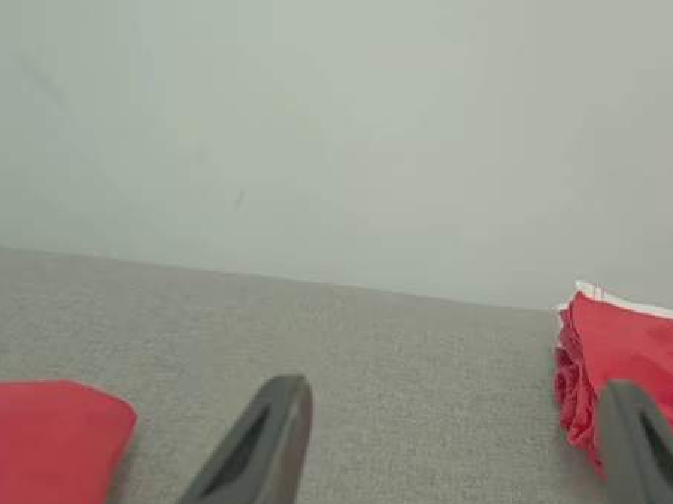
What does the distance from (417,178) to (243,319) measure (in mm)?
271

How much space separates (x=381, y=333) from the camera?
417mm

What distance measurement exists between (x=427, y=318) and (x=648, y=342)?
0.467 feet

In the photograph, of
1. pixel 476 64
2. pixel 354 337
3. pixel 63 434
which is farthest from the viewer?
pixel 476 64

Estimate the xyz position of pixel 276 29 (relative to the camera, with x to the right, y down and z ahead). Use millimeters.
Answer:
(-45, -178, 615)

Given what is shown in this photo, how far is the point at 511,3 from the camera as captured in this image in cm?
58.0

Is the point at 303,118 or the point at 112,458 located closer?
the point at 112,458

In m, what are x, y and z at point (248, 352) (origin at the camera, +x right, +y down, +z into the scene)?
(-0.044, 0.053, 0.390)

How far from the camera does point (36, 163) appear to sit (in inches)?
27.02

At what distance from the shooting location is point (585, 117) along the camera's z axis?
0.602m

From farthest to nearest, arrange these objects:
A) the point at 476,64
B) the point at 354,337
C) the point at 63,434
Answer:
the point at 476,64 > the point at 354,337 > the point at 63,434

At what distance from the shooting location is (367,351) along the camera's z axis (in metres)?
0.396

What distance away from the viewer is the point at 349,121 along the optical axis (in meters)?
0.634

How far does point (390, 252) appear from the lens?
2.213ft

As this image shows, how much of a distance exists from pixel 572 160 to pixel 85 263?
38.9 centimetres

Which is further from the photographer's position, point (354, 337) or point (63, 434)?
point (354, 337)

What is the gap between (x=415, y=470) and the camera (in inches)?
12.09

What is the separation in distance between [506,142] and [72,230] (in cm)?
39.6

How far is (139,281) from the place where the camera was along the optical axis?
47.3 centimetres

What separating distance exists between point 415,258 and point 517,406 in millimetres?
327

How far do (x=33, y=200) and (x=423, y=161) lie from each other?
0.346 meters

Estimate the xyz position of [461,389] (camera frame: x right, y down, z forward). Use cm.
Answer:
(6.4, 7.1, 36.6)
